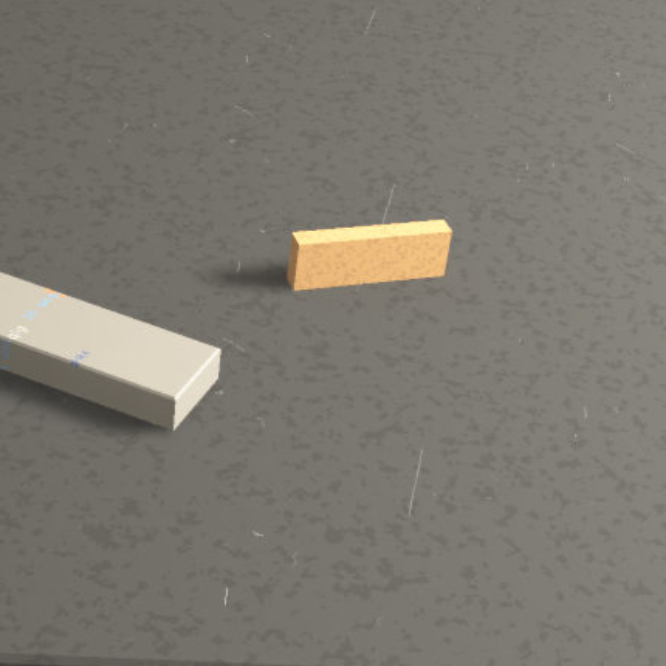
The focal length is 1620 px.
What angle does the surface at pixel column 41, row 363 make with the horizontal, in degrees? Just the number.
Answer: 90
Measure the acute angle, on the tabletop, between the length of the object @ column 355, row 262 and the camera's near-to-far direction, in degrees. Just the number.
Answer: 66
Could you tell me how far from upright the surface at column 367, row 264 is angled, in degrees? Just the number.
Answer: 0
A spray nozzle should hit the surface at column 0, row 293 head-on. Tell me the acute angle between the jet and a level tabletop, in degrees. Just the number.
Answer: 90
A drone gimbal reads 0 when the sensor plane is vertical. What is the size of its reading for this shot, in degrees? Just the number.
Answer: 36
